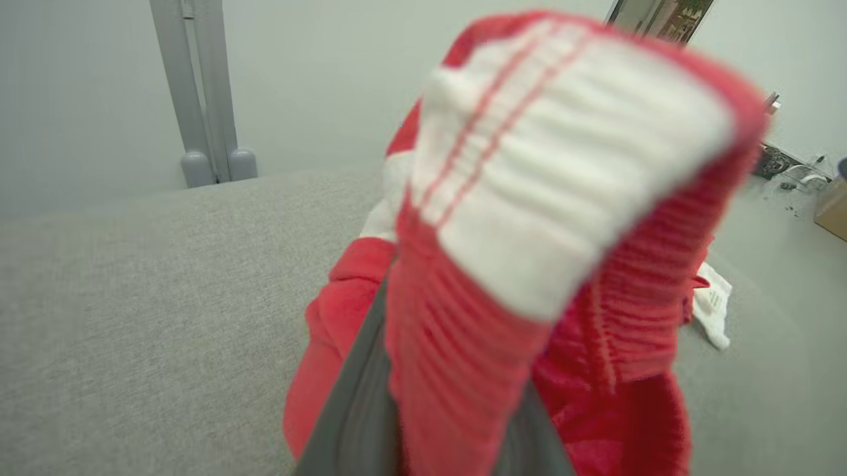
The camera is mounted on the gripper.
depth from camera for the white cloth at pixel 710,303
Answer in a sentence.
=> The camera sees the white cloth at pixel 710,303 at a depth of 12.2 inches.
